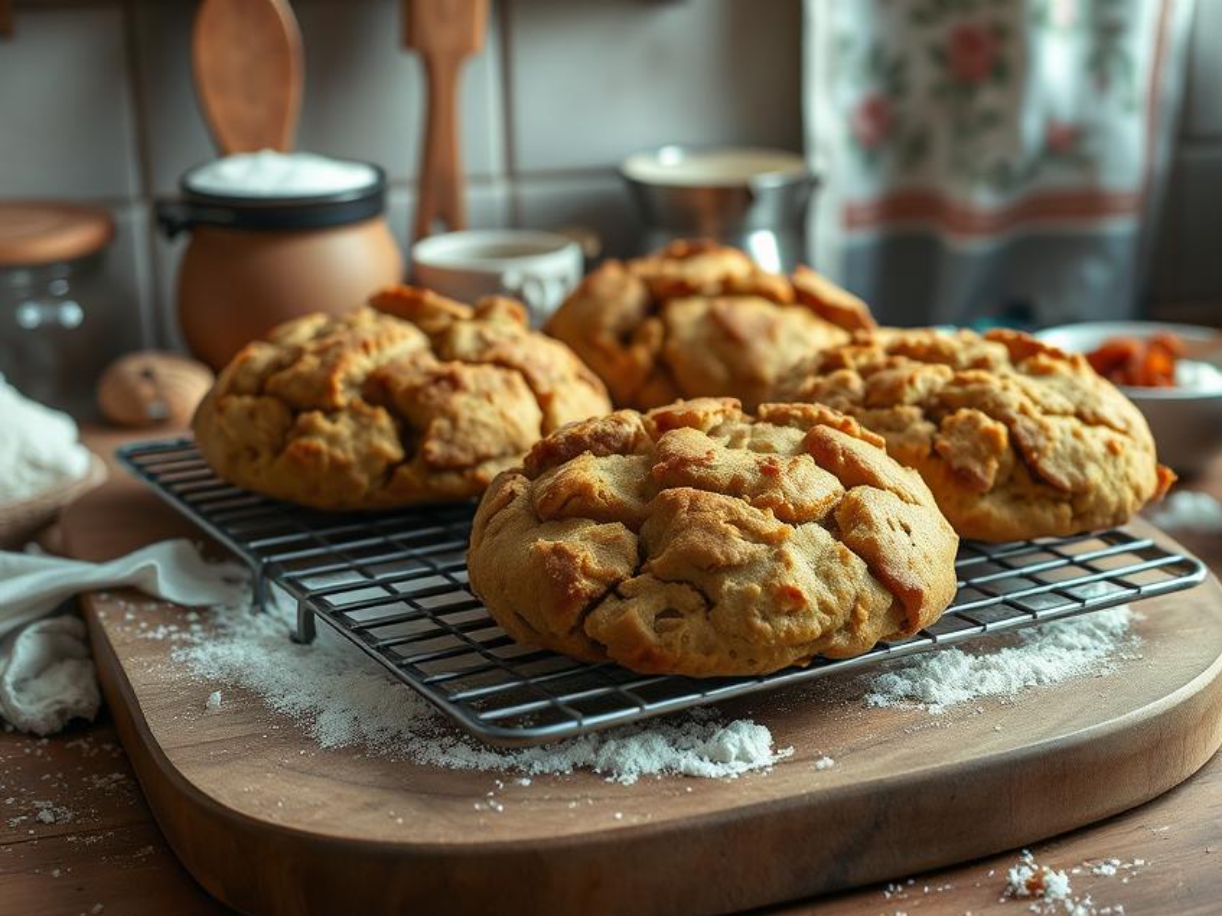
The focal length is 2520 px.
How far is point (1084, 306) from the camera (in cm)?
128.1
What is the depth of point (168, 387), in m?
1.109
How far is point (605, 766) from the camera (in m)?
0.801
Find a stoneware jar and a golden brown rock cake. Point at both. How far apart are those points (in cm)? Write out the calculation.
Stoneware jar: at (273, 258), depth ≈ 110.0 cm
Golden brown rock cake: at (711, 541), depth ≈ 81.0 cm
Gap across the image ≈ 22.5 cm
Depth gap = 110.0 - 81.0 = 29.0 cm
Straight-line distance = √(gap across the image² + depth gap²) = √(22.5² + 29.0²) = 36.7 cm
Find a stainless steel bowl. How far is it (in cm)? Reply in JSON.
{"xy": [724, 198], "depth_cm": 115.2}
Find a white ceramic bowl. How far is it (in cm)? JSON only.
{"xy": [1186, 410], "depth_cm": 106.9}
